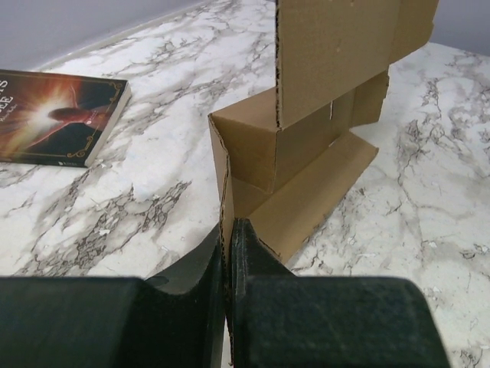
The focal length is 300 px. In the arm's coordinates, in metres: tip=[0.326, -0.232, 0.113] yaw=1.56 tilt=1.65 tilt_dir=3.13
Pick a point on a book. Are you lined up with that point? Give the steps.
Book: pixel (58, 118)
Where the gripper would land if lowered vertically: (233, 308)
Error right in the image ≈ -0.209 m
Error up in the image ≈ 0.213 m
Image right, in the arm's axes = (cos(yaw), sin(yaw)) = (cos(1.56), sin(1.56)) = (0.011, 1.000)
Image up, in the arm's axes = (-sin(yaw), cos(yaw)) = (-1.000, 0.011)
Move = error right × image right + error up × image up = -0.209 × (0.011, 1.000) + 0.213 × (-1.000, 0.011) = (-0.215, -0.207) m
Target = tip + move = (0.326, -0.232) + (-0.215, -0.207) = (0.111, -0.439) m
Length of the move = √((-0.215)² + (-0.207)²) = 0.298 m
Lined up (within 0.02 m)? 0.298 ≥ 0.02, so no
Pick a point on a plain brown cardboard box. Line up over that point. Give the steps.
Plain brown cardboard box: pixel (318, 159)
Where the gripper would land if lowered vertically: (233, 308)
Error right in the image ≈ 0.083 m
Error up in the image ≈ 0.143 m
Image right, in the arm's axes = (cos(yaw), sin(yaw)) = (cos(1.56), sin(1.56)) = (0.011, 1.000)
Image up, in the arm's axes = (-sin(yaw), cos(yaw)) = (-1.000, 0.011)
Move = error right × image right + error up × image up = 0.083 × (0.011, 1.000) + 0.143 × (-1.000, 0.011) = (-0.142, 0.085) m
Target = tip + move = (0.326, -0.232) + (-0.142, 0.085) = (0.184, -0.147) m
Length of the move = √((-0.142)² + 0.085²) = 0.165 m
Lined up already (within 0.02 m)? 0.165 ≥ 0.02, so no
